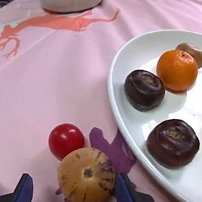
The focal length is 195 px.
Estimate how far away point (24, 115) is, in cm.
19.7
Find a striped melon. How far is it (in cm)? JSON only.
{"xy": [86, 181], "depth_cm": 12.4}
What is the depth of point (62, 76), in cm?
22.4
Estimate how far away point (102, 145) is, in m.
0.167
